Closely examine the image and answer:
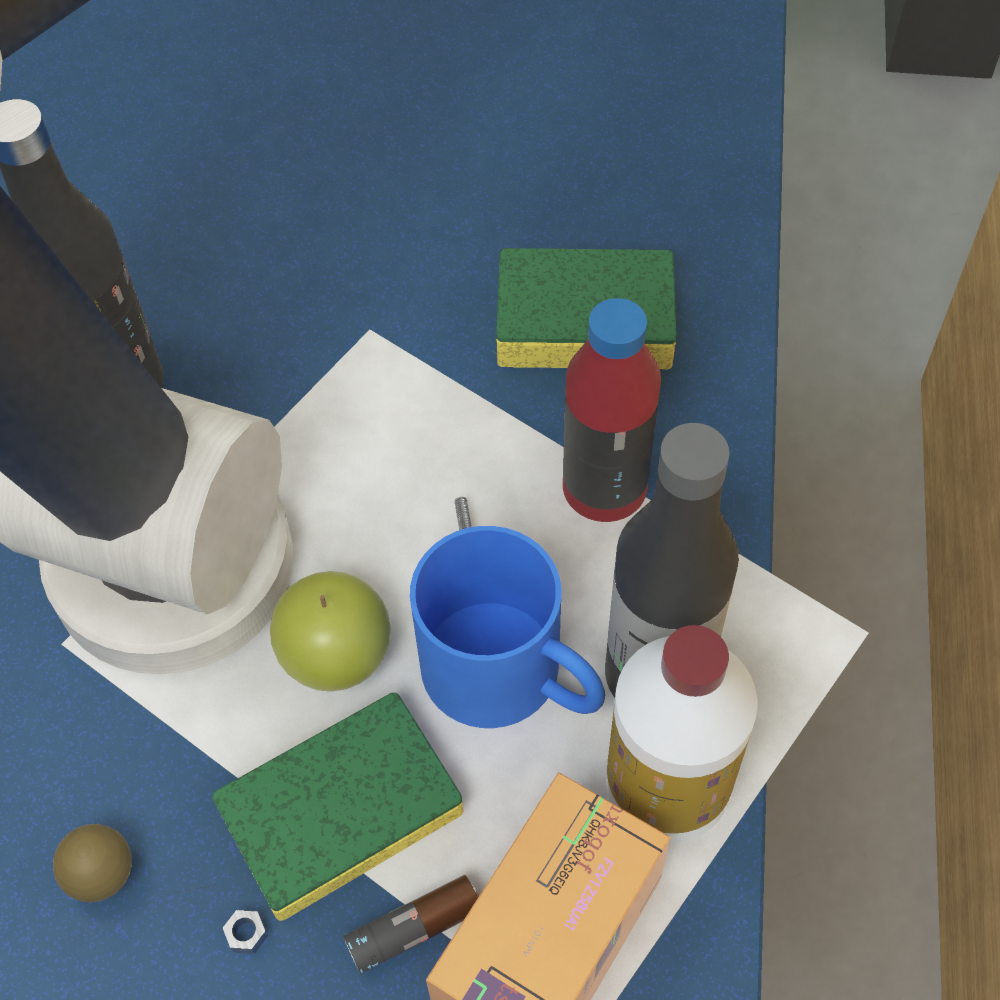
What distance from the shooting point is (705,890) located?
799 mm

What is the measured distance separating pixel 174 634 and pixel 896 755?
1087 millimetres

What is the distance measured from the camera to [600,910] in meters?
0.72

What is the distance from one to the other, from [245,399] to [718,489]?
0.40m

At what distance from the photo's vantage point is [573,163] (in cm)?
106.6

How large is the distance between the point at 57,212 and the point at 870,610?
4.023 ft

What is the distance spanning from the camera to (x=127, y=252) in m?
1.03

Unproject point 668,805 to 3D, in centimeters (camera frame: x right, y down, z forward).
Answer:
(8.5, 15.4, 76.4)

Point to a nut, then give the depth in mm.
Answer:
(237,922), 788 mm

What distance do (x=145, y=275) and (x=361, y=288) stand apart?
14.7 centimetres

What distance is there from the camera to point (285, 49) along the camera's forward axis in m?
1.13

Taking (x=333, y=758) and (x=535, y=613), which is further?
(x=535, y=613)

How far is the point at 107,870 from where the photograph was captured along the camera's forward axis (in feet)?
2.55

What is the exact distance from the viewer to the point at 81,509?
0.73 metres

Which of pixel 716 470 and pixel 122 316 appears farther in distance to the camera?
pixel 122 316

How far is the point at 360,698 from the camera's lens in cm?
85.9

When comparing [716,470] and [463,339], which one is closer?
[716,470]

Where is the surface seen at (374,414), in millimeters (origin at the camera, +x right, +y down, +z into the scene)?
(-79, -54, 959)
